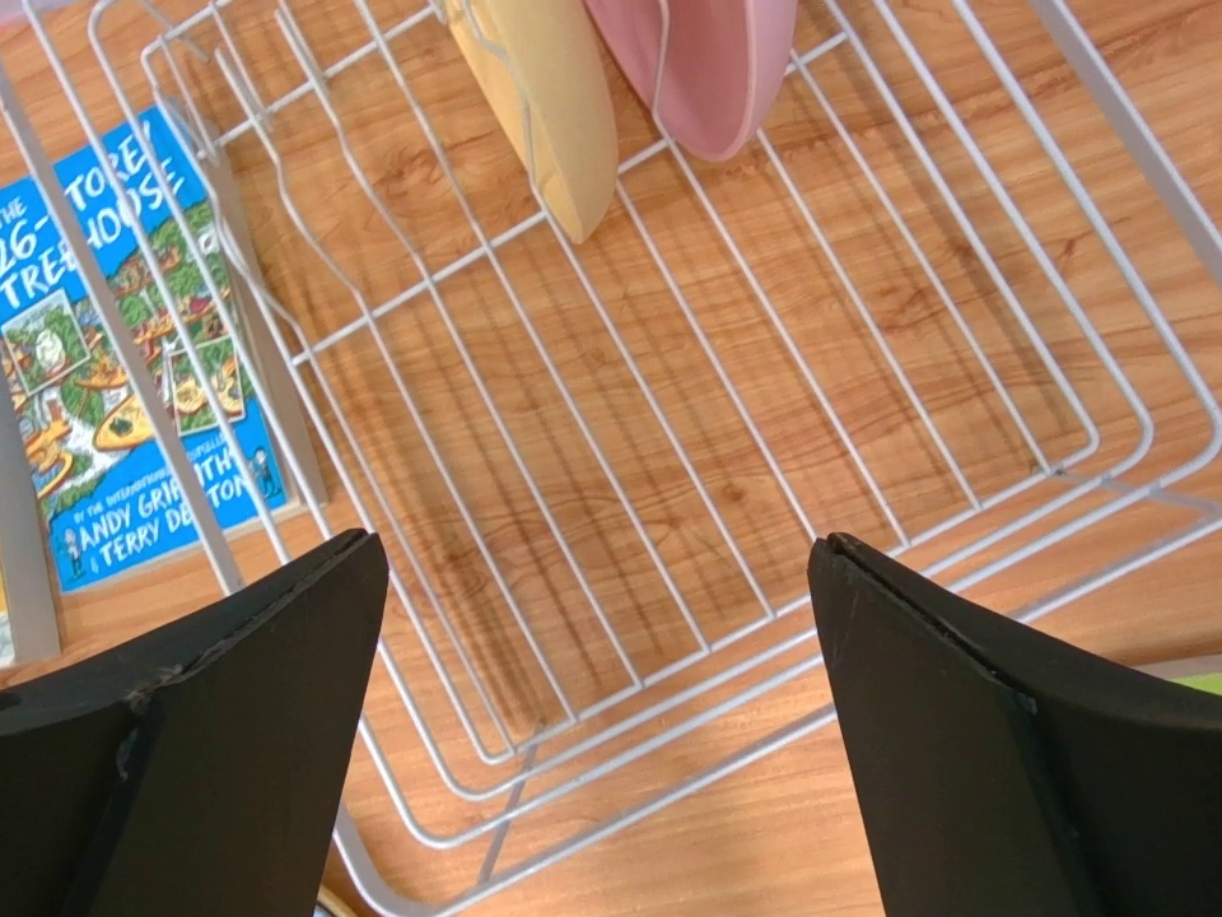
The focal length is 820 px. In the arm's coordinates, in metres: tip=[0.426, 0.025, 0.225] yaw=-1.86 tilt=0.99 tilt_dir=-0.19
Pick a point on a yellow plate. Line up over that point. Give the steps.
Yellow plate: pixel (555, 96)
Where the gripper would land: (672, 542)
Error right in the picture ≈ -0.019 m
Error up in the picture ≈ 0.121 m
Picture right, in the arm's axes = (cos(yaw), sin(yaw)) = (cos(-1.86), sin(-1.86)) = (-0.285, -0.958)
Picture up, in the arm's axes = (-sin(yaw), cos(yaw)) = (0.958, -0.285)
Move = error right * picture right + error up * picture up = -0.019 * (-0.285, -0.958) + 0.121 * (0.958, -0.285) = (0.121, -0.016) m
New position = tip + move = (0.426, 0.025) + (0.121, -0.016) = (0.547, 0.009) m
Length of the move = sqrt(0.121^2 + (-0.016)^2) = 0.122 m
Already lined up (within 0.02 m)? 0.122 >= 0.02, so no
